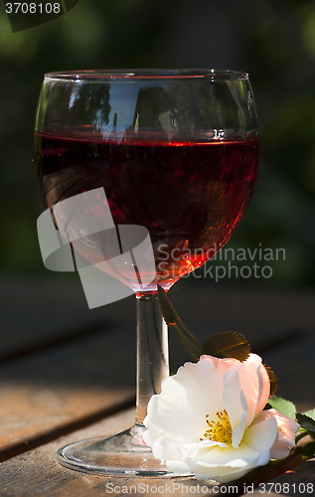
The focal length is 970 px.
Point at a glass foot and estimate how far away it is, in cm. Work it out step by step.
Position in the image: (114, 456)
Edge pixels: (57, 452), (190, 474)
Apparent span = sqrt((190 - 57)**2 + (474 - 452)**2) = 135 px
Real span ~ 4.9 cm
Distance = focal length * real span / apparent span = 970 * 4.9 / 135 = 35.2 cm
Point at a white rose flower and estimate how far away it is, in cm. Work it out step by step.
Position in the image: (216, 419)
Edge pixels: (144, 423), (297, 423)
Apparent span = 297 - 144 = 153 px
Real span ~ 5.0 cm
Distance = focal length * real span / apparent span = 970 * 5.0 / 153 = 31.7 cm
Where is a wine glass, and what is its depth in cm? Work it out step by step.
Position in the image: (148, 189)
Edge pixels: (121, 472), (154, 70)
Apparent span = sqrt((154 - 121)**2 + (472 - 70)**2) = 403 px
Real span ~ 14.4 cm
Distance = focal length * real span / apparent span = 970 * 14.4 / 403 = 34.7 cm
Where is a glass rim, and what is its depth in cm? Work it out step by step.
Position in the image: (145, 75)
Edge pixels: (44, 75), (246, 73)
Apparent span = sqrt((246 - 44)**2 + (75 - 73)**2) = 202 px
Real span ~ 7.3 cm
Distance = focal length * real span / apparent span = 970 * 7.3 / 202 = 35.1 cm
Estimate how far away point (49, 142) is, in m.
0.36
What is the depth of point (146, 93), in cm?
33.8
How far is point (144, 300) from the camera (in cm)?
37.2
